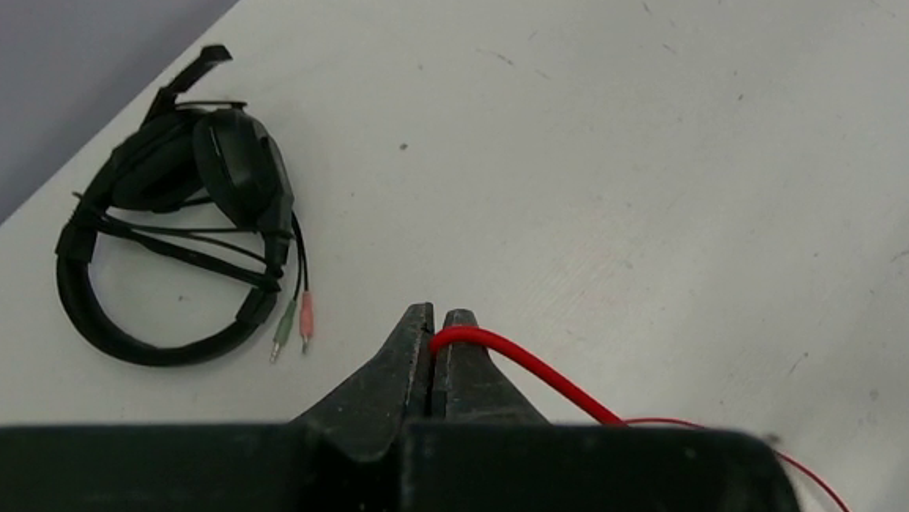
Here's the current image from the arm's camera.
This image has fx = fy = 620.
the black headphones breadth: 0.19 metres.
the black headphones depth from viewpoint: 0.43 metres.
